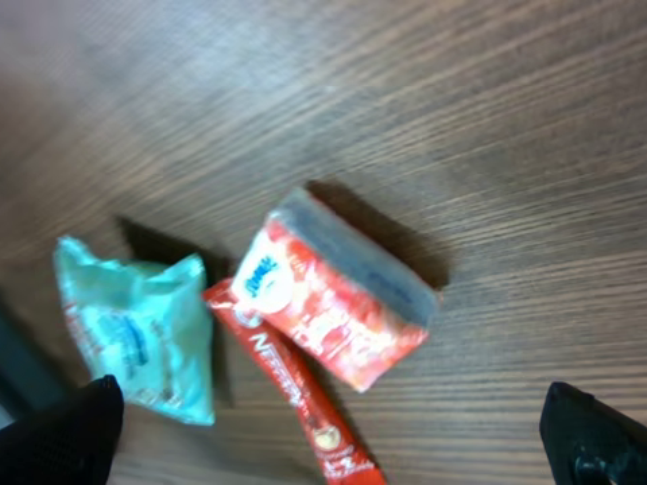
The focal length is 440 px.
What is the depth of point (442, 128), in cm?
14.7
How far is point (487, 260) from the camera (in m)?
0.16
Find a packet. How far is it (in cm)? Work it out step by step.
Position in the image: (139, 324)
Edge pixels: (70, 332), (211, 330)
Size in pixels = sqrt((211 - 70)**2 + (332 - 330)**2) = 141 px
Physical size ~ 7.2 cm
Depth = focal length * physical size / size in pixels = 440 * 7.2 / 141 = 22.5 cm
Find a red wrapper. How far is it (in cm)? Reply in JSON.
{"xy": [262, 342], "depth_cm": 21.8}
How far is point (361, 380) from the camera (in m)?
0.18
